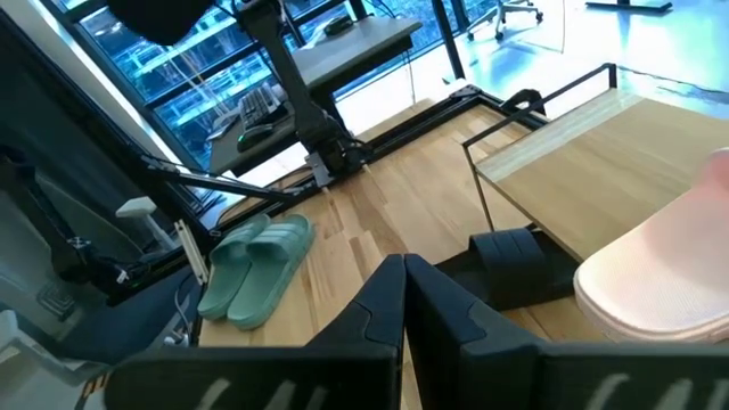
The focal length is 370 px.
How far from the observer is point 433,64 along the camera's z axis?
11.020 feet

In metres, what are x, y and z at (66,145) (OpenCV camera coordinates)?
(-2.147, -0.430, 2.556)

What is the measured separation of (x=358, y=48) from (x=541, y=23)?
3016mm

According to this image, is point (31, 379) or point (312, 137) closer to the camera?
point (312, 137)

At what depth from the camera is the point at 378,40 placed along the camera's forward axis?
1.113 meters

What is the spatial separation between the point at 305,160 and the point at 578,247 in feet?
2.613

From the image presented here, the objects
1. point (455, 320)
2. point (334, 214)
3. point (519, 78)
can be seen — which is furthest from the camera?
point (519, 78)

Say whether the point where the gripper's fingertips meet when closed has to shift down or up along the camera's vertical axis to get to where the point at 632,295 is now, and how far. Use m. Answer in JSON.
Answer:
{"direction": "down", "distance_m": 0.037}

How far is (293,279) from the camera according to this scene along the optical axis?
2.192 ft

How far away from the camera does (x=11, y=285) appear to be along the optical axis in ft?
4.291

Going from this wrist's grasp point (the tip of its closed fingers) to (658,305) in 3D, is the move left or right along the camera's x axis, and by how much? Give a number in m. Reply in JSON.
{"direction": "right", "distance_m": 0.160}

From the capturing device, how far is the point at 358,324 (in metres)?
0.065

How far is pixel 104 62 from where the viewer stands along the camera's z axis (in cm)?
309.2

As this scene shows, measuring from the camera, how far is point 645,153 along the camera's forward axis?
1.143ft

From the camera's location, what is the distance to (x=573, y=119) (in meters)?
0.430

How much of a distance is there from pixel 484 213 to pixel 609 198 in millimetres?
265

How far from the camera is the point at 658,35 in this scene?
2.490 meters

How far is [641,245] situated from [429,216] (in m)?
0.397

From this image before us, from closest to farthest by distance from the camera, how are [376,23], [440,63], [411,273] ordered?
[411,273]
[376,23]
[440,63]

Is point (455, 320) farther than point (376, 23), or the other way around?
point (376, 23)

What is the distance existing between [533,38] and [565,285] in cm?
342.9

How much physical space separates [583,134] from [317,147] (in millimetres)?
547

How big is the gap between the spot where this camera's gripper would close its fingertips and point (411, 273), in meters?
0.018

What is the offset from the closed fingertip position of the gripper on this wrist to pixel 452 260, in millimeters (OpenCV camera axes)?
(103, 58, 424)

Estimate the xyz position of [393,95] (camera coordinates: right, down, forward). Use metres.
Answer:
(0.169, -0.946, 3.133)

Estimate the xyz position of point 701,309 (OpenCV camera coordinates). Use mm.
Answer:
(161, 51, 181)

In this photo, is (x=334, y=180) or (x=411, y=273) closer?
(x=411, y=273)
